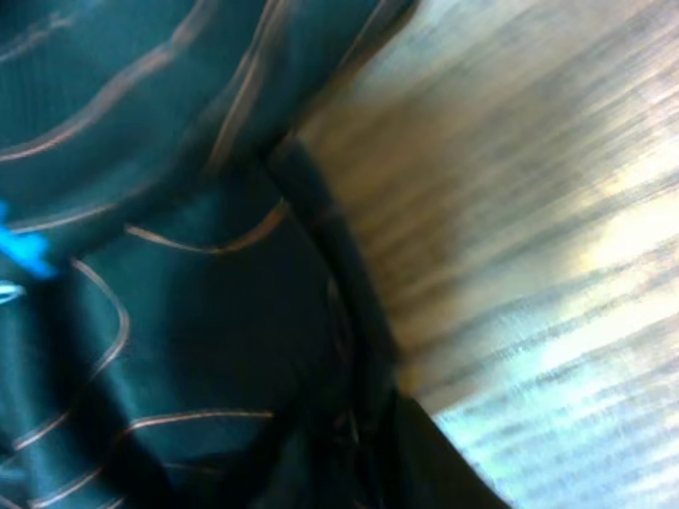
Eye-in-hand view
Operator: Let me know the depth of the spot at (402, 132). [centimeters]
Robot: Around 7.9 centimeters.
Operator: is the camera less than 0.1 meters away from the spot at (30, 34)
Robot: yes
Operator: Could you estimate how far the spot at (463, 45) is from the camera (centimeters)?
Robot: Approximately 7.4 centimeters.
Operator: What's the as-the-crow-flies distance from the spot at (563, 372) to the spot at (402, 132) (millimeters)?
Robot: Roughly 58 millimeters in a straight line.
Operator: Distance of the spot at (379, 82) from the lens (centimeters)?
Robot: 7.7 centimeters from the camera.
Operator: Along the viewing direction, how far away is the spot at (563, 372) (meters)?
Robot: Around 0.091 meters.
